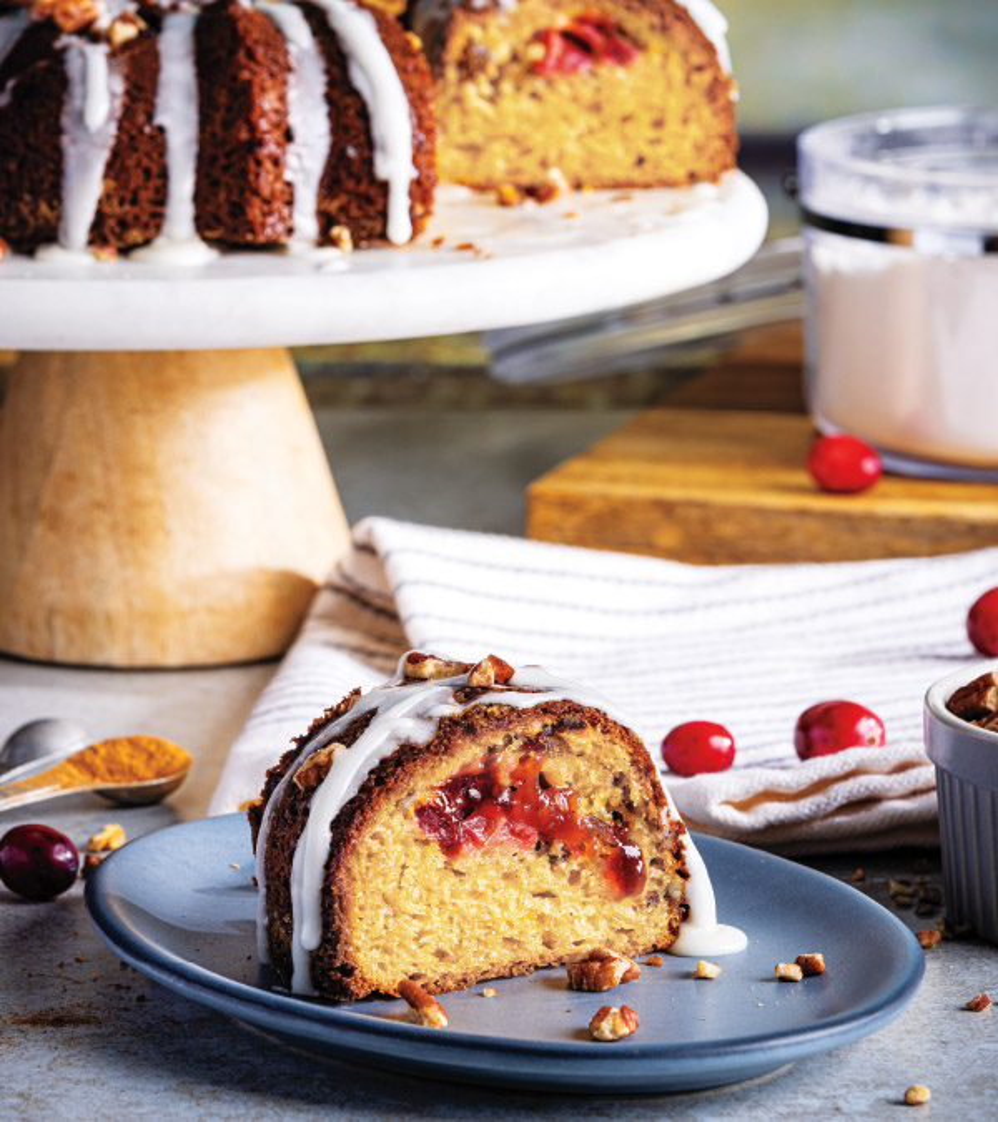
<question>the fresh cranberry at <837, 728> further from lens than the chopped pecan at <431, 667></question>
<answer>yes</answer>
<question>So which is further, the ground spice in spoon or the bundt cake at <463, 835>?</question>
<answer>the ground spice in spoon</answer>
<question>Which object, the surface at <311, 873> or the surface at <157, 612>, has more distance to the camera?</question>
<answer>the surface at <157, 612></answer>
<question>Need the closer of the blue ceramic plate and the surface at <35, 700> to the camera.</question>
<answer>the blue ceramic plate</answer>
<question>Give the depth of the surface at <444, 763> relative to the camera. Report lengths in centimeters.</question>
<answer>about 60.1 centimeters</answer>
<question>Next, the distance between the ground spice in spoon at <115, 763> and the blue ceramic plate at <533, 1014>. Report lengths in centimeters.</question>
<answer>about 20.7 centimeters</answer>
